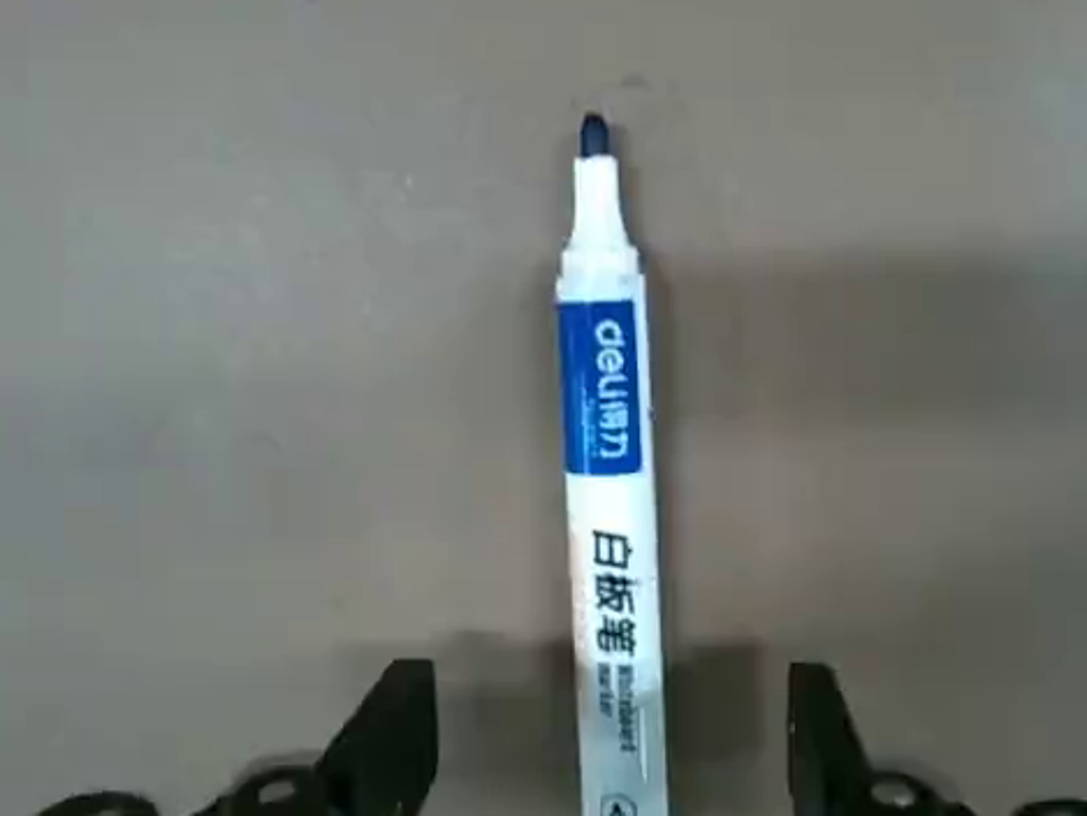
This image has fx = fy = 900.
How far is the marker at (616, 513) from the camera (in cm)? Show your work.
Actual span ≈ 1.4 cm
Endpoints: (569, 516), (655, 512)
Span in pixels = √((655 − 569)² + (516 − 512)²) = 86 px
Depth = focal length × actual span ÷ span in pixels = 900 × 1.4 ÷ 86 = 14.7 cm
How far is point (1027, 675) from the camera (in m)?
0.163
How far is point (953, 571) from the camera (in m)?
0.161
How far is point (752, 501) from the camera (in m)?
0.160
